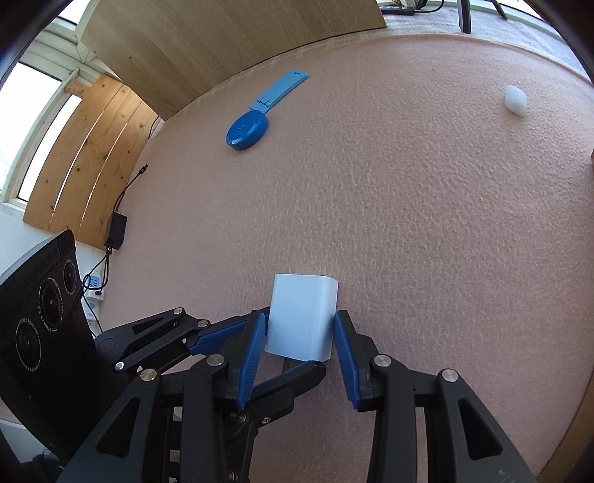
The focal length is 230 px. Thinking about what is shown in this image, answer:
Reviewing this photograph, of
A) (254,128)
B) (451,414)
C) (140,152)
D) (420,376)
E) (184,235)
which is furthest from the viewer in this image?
(140,152)

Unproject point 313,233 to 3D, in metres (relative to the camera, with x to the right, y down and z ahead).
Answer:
(0.011, -0.016, 0.153)

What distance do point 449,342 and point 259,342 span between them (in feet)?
0.324

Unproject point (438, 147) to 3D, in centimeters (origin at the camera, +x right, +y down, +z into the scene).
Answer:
(9.5, -7.4, 12.0)

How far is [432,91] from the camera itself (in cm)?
12.8

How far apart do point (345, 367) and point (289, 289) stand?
5.5 cm

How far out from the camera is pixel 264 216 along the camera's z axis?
179mm

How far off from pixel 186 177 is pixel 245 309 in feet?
0.691

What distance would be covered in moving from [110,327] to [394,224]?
50.7 cm

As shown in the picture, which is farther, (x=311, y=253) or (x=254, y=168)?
(x=254, y=168)

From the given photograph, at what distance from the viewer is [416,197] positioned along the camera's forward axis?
0.123 meters

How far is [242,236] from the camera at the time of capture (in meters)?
0.186

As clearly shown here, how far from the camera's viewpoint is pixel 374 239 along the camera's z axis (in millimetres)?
131

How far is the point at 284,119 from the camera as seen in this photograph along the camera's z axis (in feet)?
0.658

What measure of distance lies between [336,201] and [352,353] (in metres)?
0.100

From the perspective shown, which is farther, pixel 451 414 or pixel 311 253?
pixel 311 253

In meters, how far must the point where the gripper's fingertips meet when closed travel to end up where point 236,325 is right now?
0.037

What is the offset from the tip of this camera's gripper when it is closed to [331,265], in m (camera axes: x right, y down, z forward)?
(0.019, -0.032, 0.012)

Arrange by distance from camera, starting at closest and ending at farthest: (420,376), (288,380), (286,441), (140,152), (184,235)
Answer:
(420,376), (288,380), (286,441), (184,235), (140,152)

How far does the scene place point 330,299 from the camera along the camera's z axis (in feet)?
0.397

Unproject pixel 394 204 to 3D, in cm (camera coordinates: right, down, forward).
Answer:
(5.9, -3.3, 13.0)

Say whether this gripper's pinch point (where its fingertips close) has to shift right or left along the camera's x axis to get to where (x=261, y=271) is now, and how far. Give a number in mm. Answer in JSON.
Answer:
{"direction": "left", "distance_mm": 28}

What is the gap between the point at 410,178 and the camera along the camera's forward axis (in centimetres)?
12.7

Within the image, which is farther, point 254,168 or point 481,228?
point 254,168

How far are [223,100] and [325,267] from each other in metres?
0.334

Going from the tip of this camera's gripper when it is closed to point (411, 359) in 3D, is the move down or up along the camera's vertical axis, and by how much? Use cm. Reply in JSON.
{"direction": "down", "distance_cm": 1.9}

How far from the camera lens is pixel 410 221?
0.401ft
